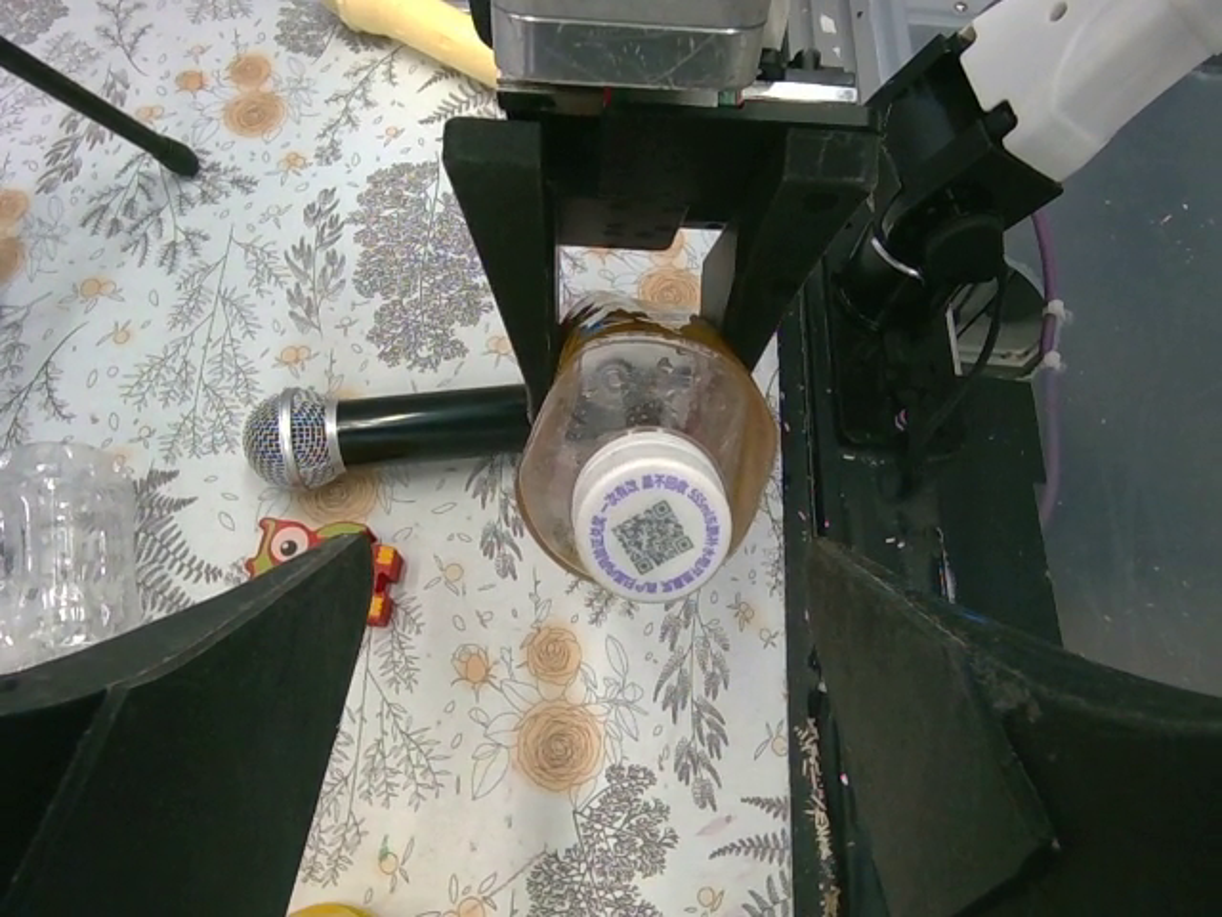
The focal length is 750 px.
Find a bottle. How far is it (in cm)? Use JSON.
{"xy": [652, 447], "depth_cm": 13.9}
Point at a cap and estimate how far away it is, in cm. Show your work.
Location: (652, 507)
Endpoints: (652, 430), (652, 600)
Size in the image = 600 - 430 = 170 px
Physical size ~ 3.2 cm
Distance = focal length * physical size / size in the image = 750 * 3.2 / 170 = 14.1 cm
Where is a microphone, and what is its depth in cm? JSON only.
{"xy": [302, 438], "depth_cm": 35.2}
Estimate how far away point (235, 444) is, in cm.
39.9
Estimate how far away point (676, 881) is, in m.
0.327
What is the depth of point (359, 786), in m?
0.337
